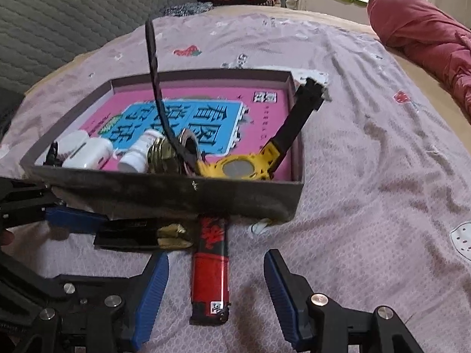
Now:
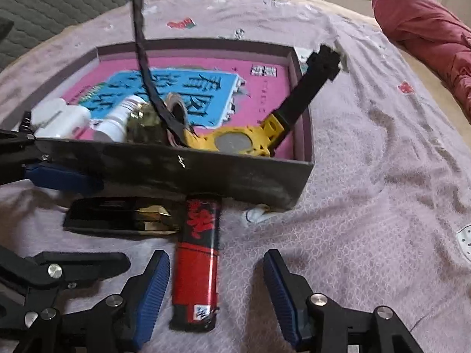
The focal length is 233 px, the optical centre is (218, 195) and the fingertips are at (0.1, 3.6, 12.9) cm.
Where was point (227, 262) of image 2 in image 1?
[236, 267]
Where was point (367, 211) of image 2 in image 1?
[357, 218]
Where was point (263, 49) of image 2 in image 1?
[264, 76]
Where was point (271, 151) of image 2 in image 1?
[270, 174]
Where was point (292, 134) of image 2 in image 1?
[290, 156]
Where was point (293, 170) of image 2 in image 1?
[288, 189]
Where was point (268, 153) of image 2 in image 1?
[267, 176]
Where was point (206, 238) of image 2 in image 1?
[217, 248]
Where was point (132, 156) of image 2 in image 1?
[152, 182]
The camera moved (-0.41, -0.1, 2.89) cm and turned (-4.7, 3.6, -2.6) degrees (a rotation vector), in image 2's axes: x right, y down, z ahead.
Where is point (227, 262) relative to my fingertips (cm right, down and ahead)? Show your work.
In image 1: (236, 267)
Lens distortion: small
With the camera's turn undone = (236, 267) rotated by (4.7, -3.6, 2.6) degrees = (218, 247)
Parallax in y = 247 − 262 = -15 px
Pixels from centre = 247 − 195 = 52 px
Depth = (focal length × move down − pixels from centre × move ahead) / parallax = (233 × (-0.1) − 52 × 2.89) / (-15) = (-23.3 − 150.28) / (-15) = -173.58 / (-15) = 11.6 cm
Right of the camera = (x − centre x) × depth / focal length = (227 − 218) × 11.6 / 233 = 0.4 cm
Down from the camera = (y − centre y) × depth / focal length = (262 − 195) × 11.6 / 233 = 3.3 cm
From the fingertips = (right, down, depth) − fingertips = (0.4, 3.3, 11.6) − (0.1, 3.6, 12.9) = (0.3, -0.3, -1.3) cm
Between the fingers? yes
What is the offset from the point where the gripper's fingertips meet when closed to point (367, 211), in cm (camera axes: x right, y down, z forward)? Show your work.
In image 1: (357, 218)
Lens distortion: noticeable, but triangulation still works here
With the camera's turn undone = (357, 218) rotated by (4.7, -3.6, 2.6) degrees = (336, 204)
Parallax in x = 336 − 367 = -31 px
Pixels from centre = 336 − 218 = 118 px
Depth = (focal length × move right − pixels from centre × move ahead) / parallax = (233 × (-0.41) − 118 × 2.89) / (-31) = (-95.53 − 341.02) / (-31) = -436.55 / (-31) = 14.1 cm
Right of the camera ≈ 10.7 cm
Down from the camera ≈ 1.1 cm
From the fingertips = (right, down, depth) − fingertips = (10.7, 1.1, 14.1) − (0.1, 3.6, 12.9) = (10.6, -2.5, 1.2) cm
Between the fingers? no
